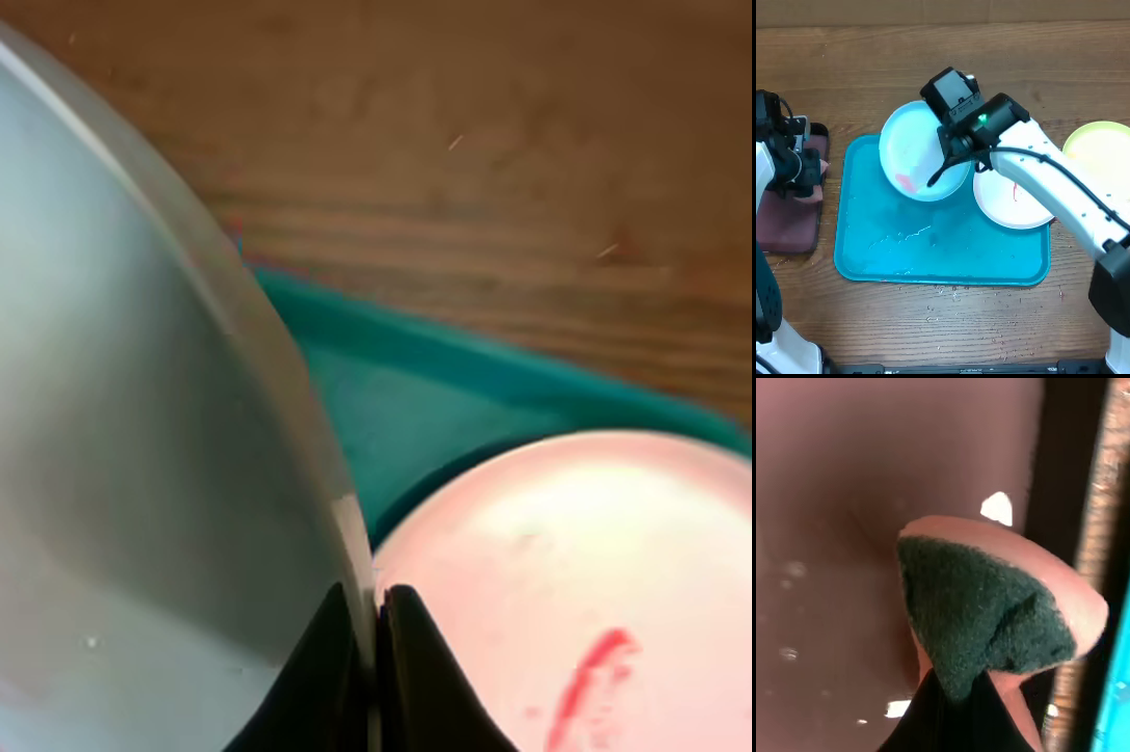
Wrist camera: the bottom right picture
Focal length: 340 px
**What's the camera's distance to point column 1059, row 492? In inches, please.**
4.0

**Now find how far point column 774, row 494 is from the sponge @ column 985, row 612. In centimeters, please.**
9.2

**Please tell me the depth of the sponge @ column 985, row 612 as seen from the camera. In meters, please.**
0.081

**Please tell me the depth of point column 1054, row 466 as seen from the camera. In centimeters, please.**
10.6

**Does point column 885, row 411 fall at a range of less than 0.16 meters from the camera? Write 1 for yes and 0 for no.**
1

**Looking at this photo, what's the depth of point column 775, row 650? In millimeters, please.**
138

